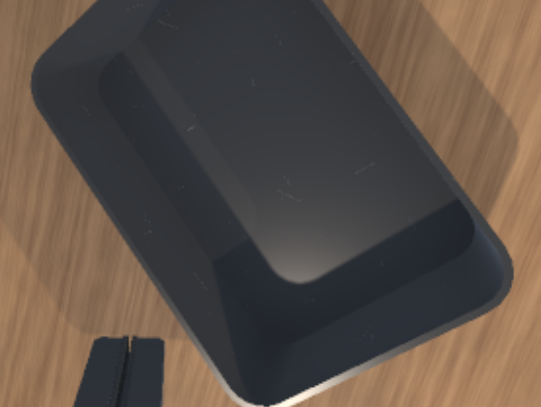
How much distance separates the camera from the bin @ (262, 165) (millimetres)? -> 296
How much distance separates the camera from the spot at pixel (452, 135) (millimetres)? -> 277
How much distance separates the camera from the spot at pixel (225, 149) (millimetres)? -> 298
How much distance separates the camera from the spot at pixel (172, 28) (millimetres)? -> 287
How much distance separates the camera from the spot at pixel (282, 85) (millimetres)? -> 284
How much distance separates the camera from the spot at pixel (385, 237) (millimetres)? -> 292
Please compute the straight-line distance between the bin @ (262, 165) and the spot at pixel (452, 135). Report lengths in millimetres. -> 100
